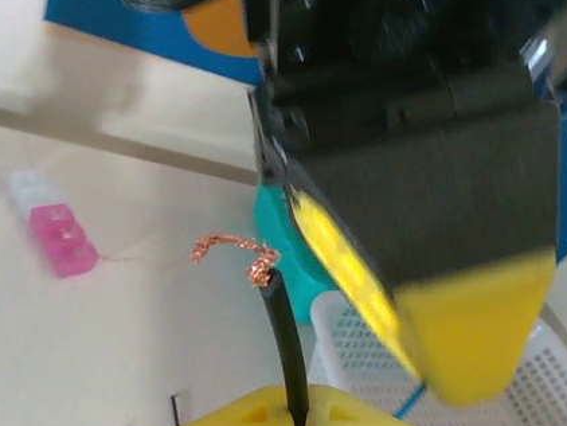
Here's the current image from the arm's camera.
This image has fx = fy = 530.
(1) Is the distance from the camera to the spot at pixel (x=384, y=168) greater than the distance to the spot at pixel (x=4, y=124)? Yes or no?
Solution: No.
(2) Along the viewing direction, how far away is the spot at pixel (x=531, y=276) in inches? No need to be exact. Number only.
Solution: 4
(3) So how far away from us is the spot at pixel (x=542, y=286) in this picture in inches? No need to be exact. Number only.
Solution: 4
(4) Estimate the real-world distance between the spot at pixel (x=157, y=260) and the spot at pixel (x=542, y=286). Answer in inches. No need to be exact. Number only.
Solution: 21
(5) what is distance of the spot at pixel (x=372, y=211) to the camera
Answer in inches. No need to be exact. Number only.
Solution: 4
